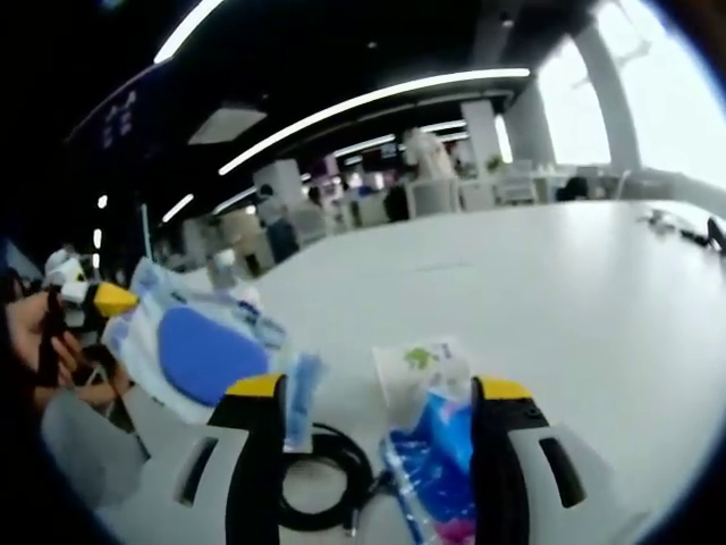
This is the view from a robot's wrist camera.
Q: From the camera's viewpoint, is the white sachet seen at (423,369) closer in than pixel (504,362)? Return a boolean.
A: True
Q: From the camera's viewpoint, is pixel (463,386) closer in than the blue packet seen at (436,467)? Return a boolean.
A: False
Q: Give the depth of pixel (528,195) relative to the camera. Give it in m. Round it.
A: 2.58 metres
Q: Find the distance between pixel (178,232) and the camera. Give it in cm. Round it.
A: 392 centimetres
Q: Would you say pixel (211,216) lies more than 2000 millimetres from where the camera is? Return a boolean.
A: True
